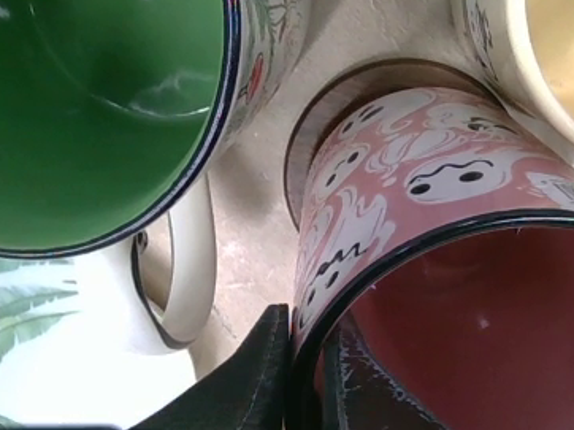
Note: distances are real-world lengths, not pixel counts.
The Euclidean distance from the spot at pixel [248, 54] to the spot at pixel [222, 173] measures 0.126 metres.
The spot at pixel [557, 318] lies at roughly 0.164 metres from the camera.
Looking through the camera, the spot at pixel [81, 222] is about 0.140 metres away.
